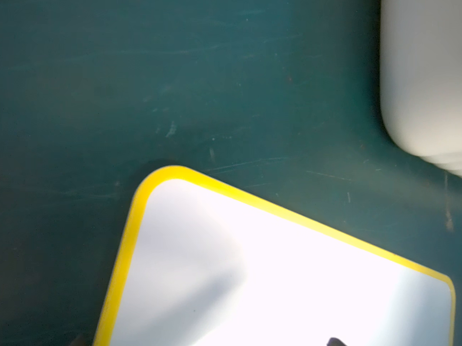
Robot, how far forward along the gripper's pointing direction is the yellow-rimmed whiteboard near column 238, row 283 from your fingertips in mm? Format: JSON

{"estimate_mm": 30}

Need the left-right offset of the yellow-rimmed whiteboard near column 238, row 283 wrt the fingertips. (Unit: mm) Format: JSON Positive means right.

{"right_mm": 17}

